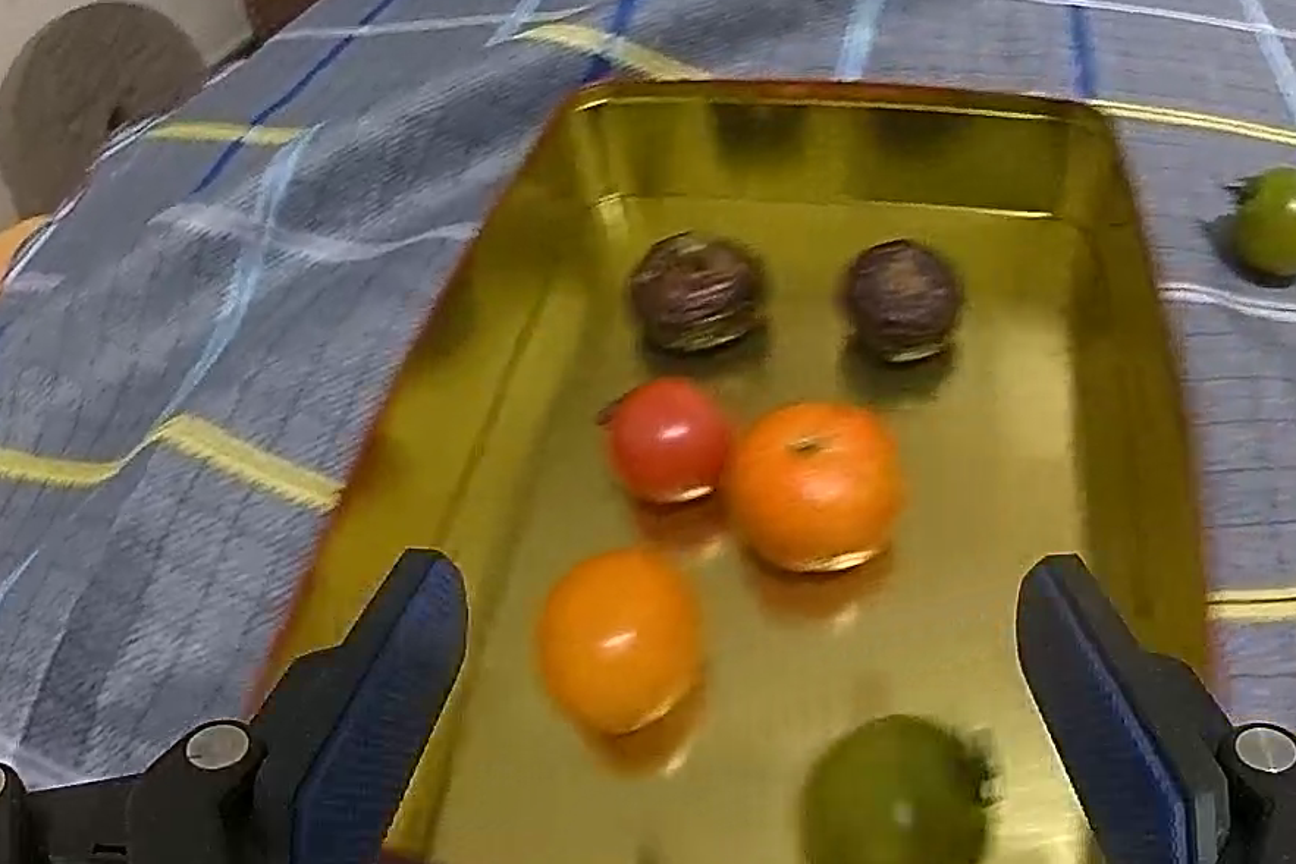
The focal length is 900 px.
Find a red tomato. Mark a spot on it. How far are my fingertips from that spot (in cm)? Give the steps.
Where the fingertips would meet: at (734, 556), depth ~ 13.1 cm
Red tomato: at (670, 439), depth ~ 21.3 cm
Forward = object depth - fingertip depth = 21.3 - 13.1 = 8.2 cm
Right of the fingertips ~ -1.5 cm
Down from the fingertips ~ -0.7 cm
Distance = sqrt(forward**2 + right**2 + down**2) = sqrt(8.2**2 + (-1.5)**2 + (-0.7)**2) = 8.4 cm
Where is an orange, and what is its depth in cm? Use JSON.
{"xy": [819, 486], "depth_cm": 19.3}
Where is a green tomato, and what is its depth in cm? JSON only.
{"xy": [897, 813], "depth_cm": 13.9}
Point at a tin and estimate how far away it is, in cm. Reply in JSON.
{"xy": [1154, 358], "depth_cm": 20.1}
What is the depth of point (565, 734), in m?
0.186
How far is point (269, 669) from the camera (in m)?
0.150
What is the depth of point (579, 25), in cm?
34.9
